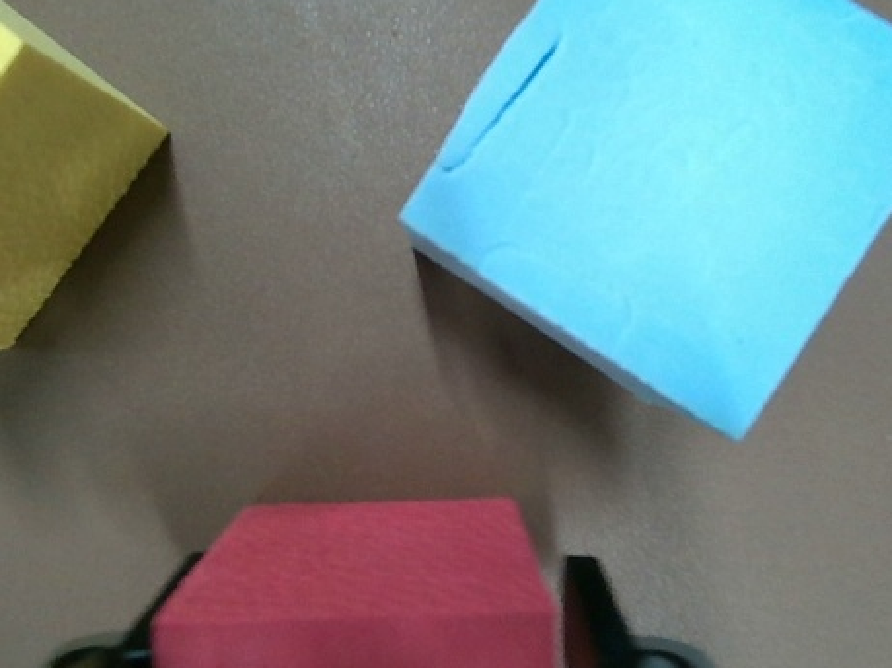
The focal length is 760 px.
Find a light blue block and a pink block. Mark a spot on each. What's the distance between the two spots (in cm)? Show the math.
Light blue block: pixel (670, 170), depth ≈ 10.6 cm
Pink block: pixel (363, 647), depth ≈ 10.9 cm
Difference across the image ≈ 8.1 cm
Depth difference = 10.9 − 10.6 = 0.3 cm
Straight-line distance = √(difference across the image² + depth difference²) = √(8.1² + 0.3²) = 8.1 cm
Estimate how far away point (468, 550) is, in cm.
13.4
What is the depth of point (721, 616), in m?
0.172
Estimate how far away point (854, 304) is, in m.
0.167
